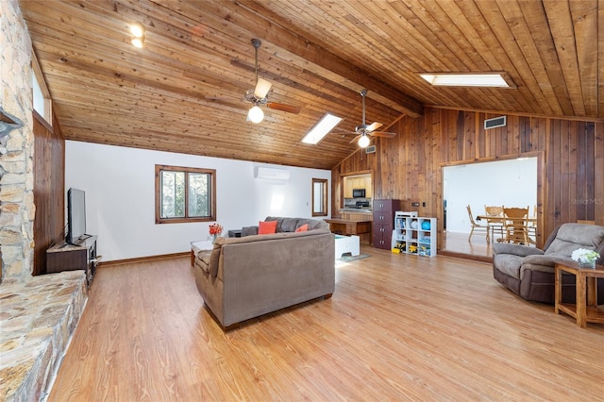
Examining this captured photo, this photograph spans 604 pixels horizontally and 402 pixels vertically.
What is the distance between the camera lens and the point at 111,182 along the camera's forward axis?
4992 mm

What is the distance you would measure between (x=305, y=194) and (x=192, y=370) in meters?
6.51

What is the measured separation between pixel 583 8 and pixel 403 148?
472cm

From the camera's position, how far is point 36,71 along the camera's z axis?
329cm

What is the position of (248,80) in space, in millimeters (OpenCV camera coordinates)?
(-916, -2068, 4188)

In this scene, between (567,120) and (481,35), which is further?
(567,120)

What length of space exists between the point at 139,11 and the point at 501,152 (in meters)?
6.37

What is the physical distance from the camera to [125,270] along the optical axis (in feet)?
15.1

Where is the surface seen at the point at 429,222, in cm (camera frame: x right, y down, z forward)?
(304, 50, 579)

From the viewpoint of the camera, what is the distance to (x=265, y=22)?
3.15 m

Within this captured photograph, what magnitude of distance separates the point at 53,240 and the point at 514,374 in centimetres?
568

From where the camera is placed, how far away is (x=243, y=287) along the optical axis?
2490mm

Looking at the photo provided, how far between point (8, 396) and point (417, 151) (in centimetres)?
705

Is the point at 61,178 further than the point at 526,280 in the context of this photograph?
Yes

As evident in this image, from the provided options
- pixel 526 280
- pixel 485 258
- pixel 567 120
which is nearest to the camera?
pixel 526 280

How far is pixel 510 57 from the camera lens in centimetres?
274

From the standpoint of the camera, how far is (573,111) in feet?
12.8

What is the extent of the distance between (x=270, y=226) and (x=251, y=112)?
279 cm

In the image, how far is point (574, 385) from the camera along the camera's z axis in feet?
5.61

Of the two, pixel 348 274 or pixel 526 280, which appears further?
pixel 348 274

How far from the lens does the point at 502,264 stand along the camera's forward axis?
11.4 feet

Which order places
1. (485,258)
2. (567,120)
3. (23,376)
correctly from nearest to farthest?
1. (23,376)
2. (567,120)
3. (485,258)

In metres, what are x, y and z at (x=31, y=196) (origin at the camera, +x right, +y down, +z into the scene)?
(-3.04, -0.05, 2.74)
